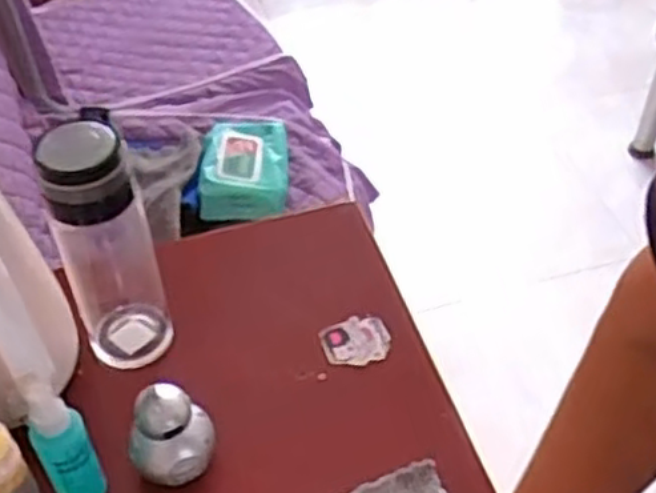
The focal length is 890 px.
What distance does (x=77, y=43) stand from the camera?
64.99 inches

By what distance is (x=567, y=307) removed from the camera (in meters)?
1.869

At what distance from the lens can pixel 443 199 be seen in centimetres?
228.6

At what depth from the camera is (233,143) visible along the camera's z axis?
4.342 feet

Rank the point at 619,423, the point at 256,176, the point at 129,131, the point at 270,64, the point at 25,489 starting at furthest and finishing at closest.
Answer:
the point at 270,64 → the point at 129,131 → the point at 256,176 → the point at 25,489 → the point at 619,423

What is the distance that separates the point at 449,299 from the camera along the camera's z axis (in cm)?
182.6

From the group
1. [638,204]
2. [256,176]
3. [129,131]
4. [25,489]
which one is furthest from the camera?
[638,204]

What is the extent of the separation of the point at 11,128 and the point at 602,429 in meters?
0.913

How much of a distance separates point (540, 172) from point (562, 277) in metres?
0.374

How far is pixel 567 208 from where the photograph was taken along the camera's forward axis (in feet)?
6.719

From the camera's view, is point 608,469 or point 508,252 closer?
point 608,469

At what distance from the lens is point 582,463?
51.6 cm

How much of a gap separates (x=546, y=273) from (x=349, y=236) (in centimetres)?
118.4

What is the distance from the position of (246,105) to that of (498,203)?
89.8 centimetres

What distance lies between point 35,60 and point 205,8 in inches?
18.01

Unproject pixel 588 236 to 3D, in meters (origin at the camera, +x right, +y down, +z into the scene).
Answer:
(0.584, -0.022, 1.986)

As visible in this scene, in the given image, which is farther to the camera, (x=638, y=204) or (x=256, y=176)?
(x=638, y=204)

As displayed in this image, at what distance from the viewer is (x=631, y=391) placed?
0.475 meters

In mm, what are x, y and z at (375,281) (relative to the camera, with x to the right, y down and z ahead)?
(44, 32, 811)

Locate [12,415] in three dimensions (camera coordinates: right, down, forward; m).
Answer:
(-0.238, 0.127, 0.677)

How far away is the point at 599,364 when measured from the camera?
479mm

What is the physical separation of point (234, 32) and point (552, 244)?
33.47 inches

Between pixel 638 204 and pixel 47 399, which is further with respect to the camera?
pixel 638 204
